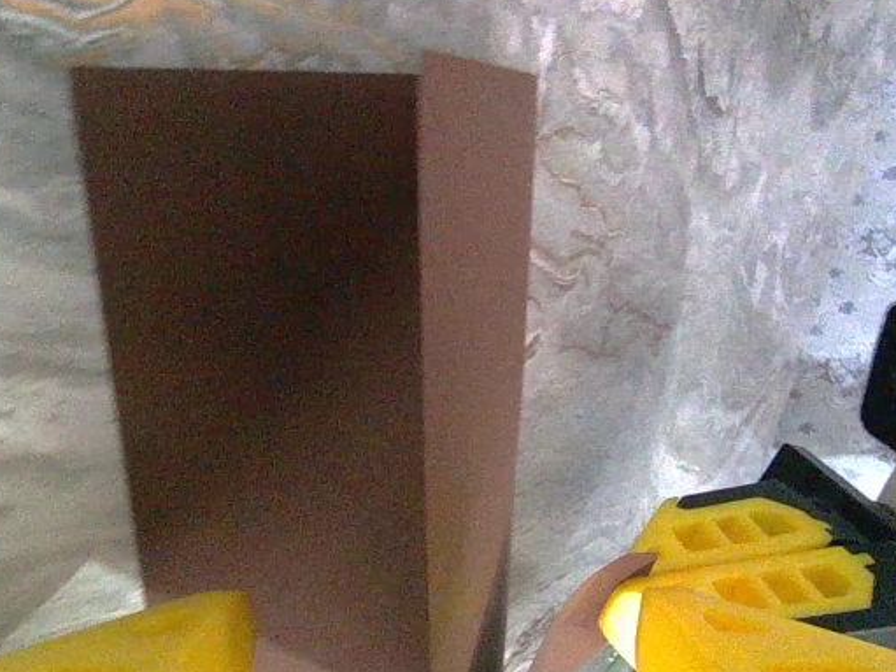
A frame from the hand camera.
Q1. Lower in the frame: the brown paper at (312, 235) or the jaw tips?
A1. In the frame, the jaw tips appear lower than the brown paper at (312, 235).

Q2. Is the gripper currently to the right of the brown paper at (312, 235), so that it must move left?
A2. yes

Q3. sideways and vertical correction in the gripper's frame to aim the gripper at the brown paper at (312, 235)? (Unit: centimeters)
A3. Go 1.6 centimeters left and 5.0 centimeters up.

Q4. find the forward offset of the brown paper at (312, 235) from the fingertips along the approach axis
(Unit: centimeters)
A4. Around 1.3 centimeters forward.

